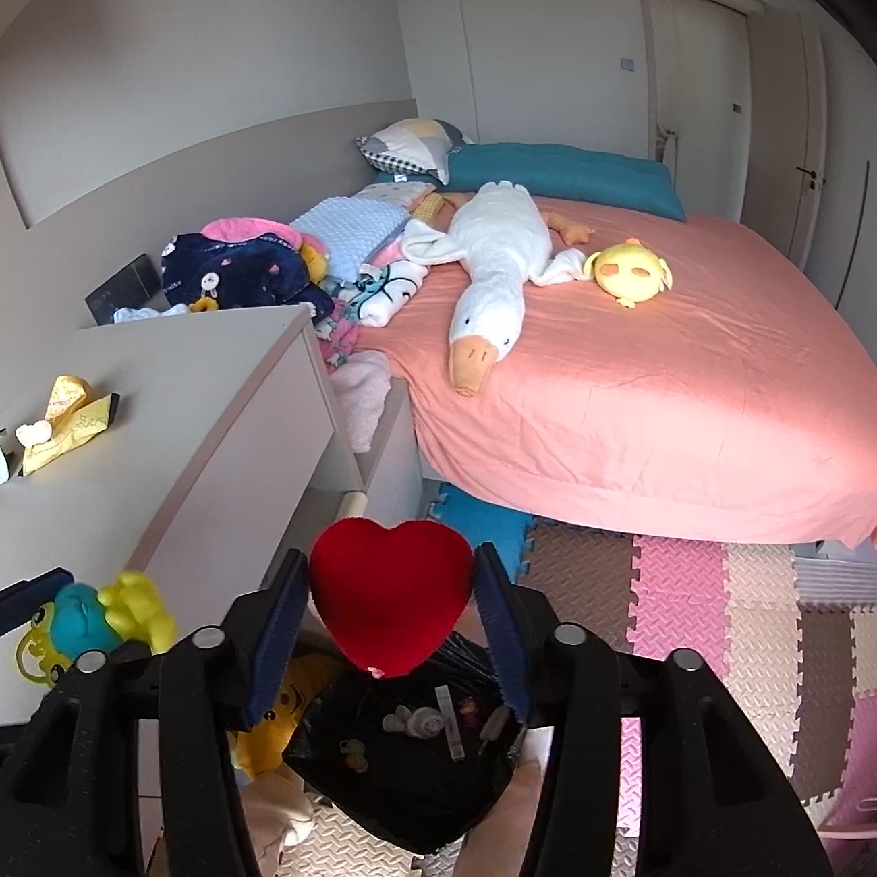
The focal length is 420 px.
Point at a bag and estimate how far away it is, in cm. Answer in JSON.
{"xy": [418, 799], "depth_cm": 59.2}
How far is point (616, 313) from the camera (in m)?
0.800
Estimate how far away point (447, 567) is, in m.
0.105
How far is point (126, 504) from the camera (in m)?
0.263
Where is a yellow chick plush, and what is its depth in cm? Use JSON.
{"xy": [628, 272], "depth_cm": 78.4}
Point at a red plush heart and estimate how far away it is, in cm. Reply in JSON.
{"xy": [388, 591], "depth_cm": 10.3}
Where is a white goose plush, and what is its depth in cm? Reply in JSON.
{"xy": [497, 233], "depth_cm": 85.3}
